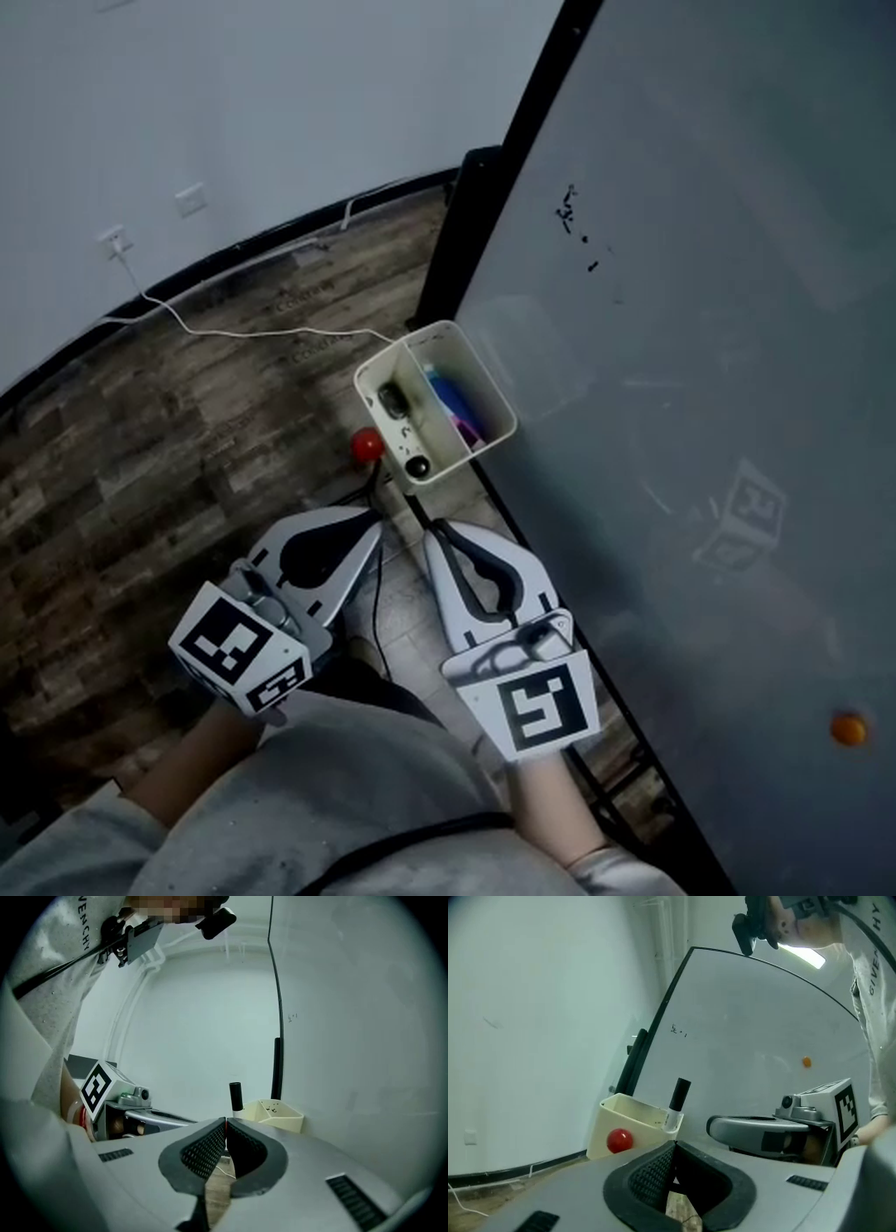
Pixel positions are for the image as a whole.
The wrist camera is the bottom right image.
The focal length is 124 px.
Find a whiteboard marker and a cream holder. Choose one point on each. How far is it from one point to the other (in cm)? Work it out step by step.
Whiteboard marker: pixel (678, 1104), depth ≈ 16.0 cm
Cream holder: pixel (628, 1119), depth ≈ 15.3 cm
Offset across the image ≈ 6.7 cm
Depth offset = 16.0 - 15.3 = 0.7 cm
Total distance = √(offset across the image² + depth offset²) = √(6.7² + 0.7²) = 6.7 cm
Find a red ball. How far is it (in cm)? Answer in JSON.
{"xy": [620, 1141], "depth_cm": 13.1}
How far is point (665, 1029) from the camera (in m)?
0.31
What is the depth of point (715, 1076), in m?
0.27
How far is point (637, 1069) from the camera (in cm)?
28.3
